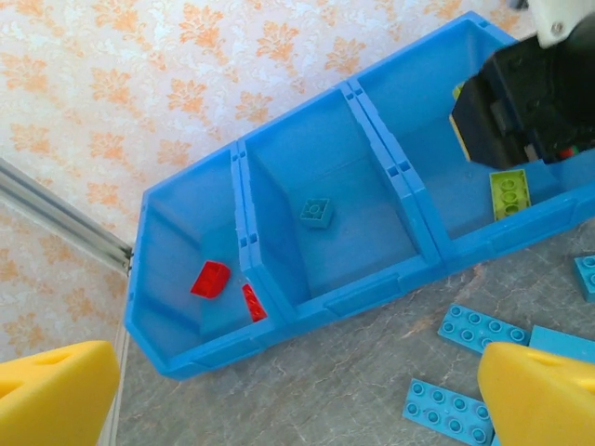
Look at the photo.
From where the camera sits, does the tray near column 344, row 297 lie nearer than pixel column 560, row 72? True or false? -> false
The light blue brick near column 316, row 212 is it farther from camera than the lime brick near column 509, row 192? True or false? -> true
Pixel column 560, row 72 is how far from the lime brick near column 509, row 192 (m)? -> 0.206 metres
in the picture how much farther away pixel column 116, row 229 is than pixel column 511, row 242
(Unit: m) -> 0.334 metres
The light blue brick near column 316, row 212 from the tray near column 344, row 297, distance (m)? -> 0.143 metres
